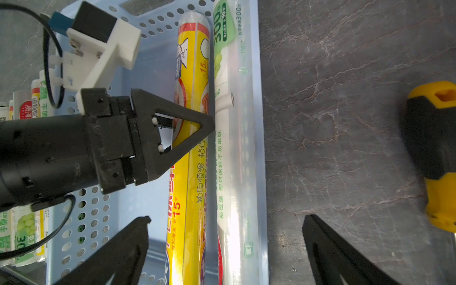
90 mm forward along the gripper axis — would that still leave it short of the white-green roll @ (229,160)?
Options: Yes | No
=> No
